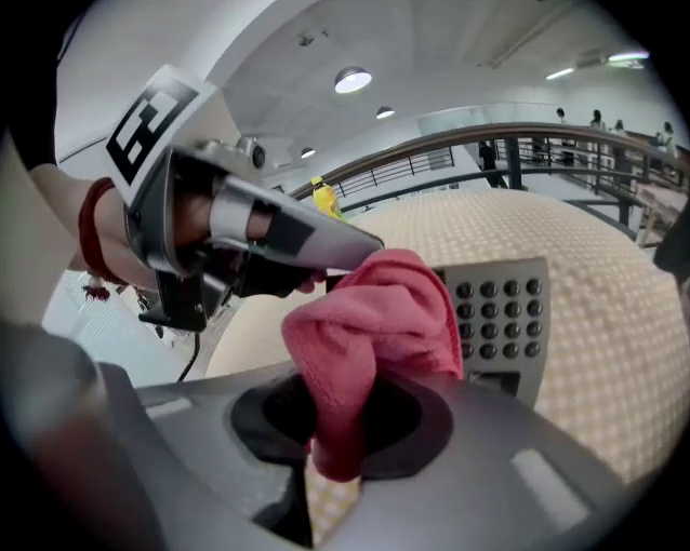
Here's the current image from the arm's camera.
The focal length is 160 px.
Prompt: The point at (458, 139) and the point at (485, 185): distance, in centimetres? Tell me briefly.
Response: It's about 397 centimeters.

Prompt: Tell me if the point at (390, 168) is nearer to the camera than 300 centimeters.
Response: no

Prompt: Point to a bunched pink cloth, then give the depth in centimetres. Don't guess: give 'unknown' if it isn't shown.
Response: (372, 324), 8 centimeters

